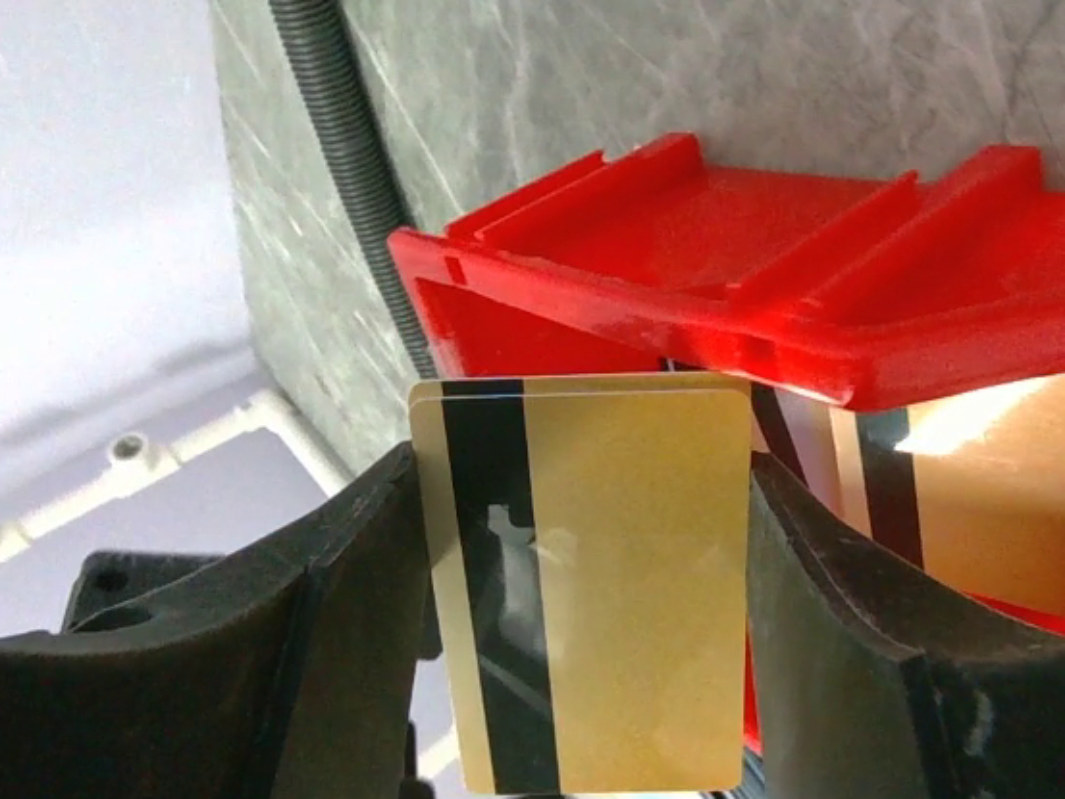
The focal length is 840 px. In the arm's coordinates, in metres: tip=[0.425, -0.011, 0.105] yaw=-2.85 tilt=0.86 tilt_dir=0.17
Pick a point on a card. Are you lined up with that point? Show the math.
Card: pixel (578, 468)
Going straight down, the gripper lands at: (593, 463)
Offset right in the picture ≈ 0.006 m
Offset up in the picture ≈ 0.011 m
Picture right, in the arm's axes = (cos(yaw), sin(yaw)) = (cos(-2.85), sin(-2.85)) = (-0.958, -0.287)
Picture up, in the arm's axes = (-sin(yaw), cos(yaw)) = (0.287, -0.958)
Move = offset right · picture right + offset up · picture up = 0.006 · (-0.958, -0.287) + 0.011 · (0.287, -0.958) = (-0.003, -0.012) m
New position = tip + move = (0.425, -0.011) + (-0.003, -0.012) = (0.422, -0.023) m
Distance to move = √((-0.003)² + (-0.012)²) = 0.012 m
Lined up (within 0.02 m)? 0.012 < 0.02, so yes
